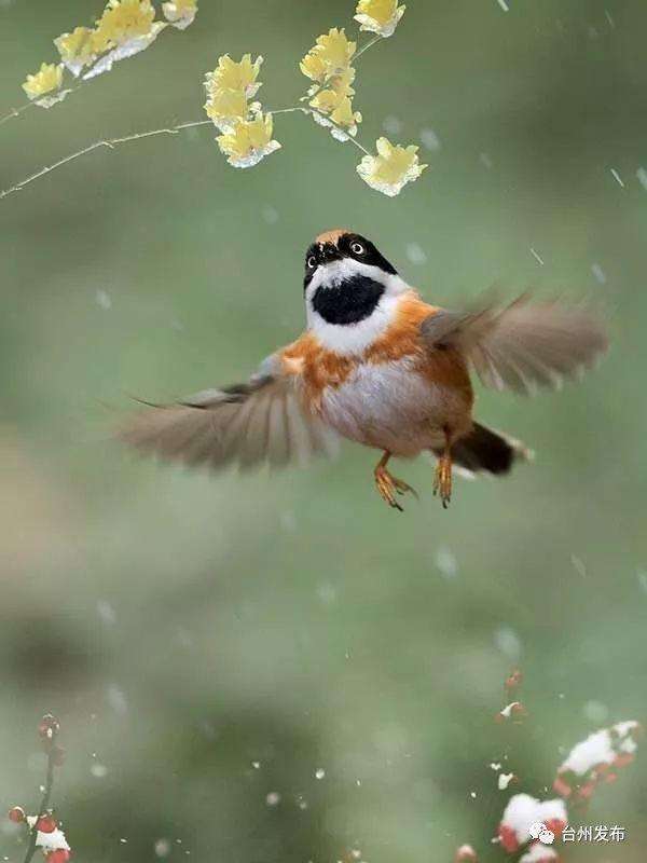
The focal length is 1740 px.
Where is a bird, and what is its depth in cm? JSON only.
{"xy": [381, 375], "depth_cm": 47.8}
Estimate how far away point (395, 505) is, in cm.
51.9
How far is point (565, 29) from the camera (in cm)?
55.1
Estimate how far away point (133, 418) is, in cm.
49.9
